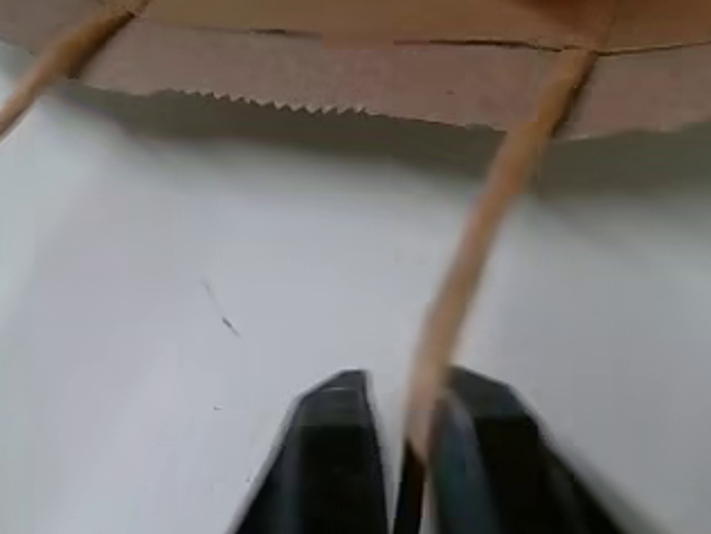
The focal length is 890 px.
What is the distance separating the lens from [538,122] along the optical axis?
0.315 feet

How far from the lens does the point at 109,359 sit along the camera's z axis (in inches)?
5.09

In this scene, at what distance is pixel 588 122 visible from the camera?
0.10 metres

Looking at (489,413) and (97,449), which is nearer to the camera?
(489,413)

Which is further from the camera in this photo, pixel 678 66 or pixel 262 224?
pixel 262 224

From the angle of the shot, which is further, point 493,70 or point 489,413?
point 493,70

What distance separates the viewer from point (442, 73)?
115 millimetres

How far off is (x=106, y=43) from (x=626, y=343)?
0.09 m

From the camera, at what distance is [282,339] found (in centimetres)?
12.5

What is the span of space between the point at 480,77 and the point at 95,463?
73 mm

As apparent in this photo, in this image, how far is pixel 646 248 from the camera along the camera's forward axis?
0.384ft

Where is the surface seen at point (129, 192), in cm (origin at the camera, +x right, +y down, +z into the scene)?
(-3.7, -1.2, 14.4)

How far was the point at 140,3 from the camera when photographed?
0.458 ft

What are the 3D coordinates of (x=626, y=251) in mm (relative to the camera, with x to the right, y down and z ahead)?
(35, -2, 117)

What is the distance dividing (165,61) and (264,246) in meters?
0.03

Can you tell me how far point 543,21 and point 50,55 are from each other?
0.07 m

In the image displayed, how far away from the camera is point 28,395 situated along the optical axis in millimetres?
128

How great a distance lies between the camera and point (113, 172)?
147 mm

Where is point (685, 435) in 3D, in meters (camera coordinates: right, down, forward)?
(0.039, 0.020, 0.106)

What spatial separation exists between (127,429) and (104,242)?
0.03m
